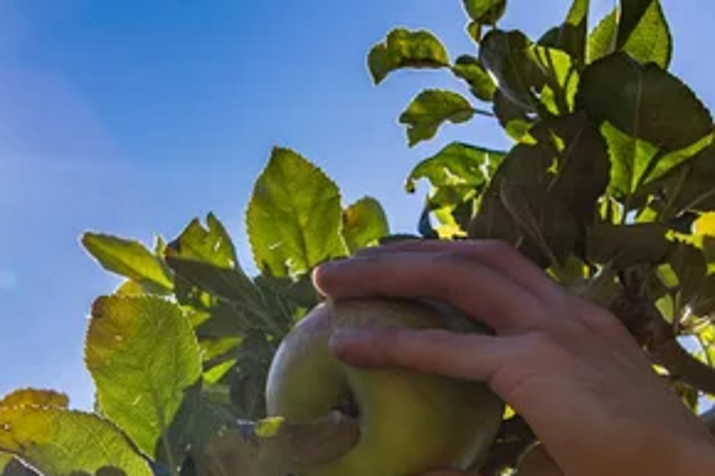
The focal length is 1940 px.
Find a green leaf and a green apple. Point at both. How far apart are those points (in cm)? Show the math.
Green leaf: pixel (65, 452), depth: about 65.2 cm
Green apple: pixel (378, 403), depth: about 65.2 cm
Offset across the image: about 10.6 cm
Depth offset = 65.2 - 65.2 = 0.0 cm
Total distance = sqrt(offset across the image^2 + depth offset^2) = sqrt(10.6^2 + 0.0^2) = 10.6 cm
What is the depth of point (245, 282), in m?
0.737
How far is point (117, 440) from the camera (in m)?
0.659
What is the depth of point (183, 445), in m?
0.666
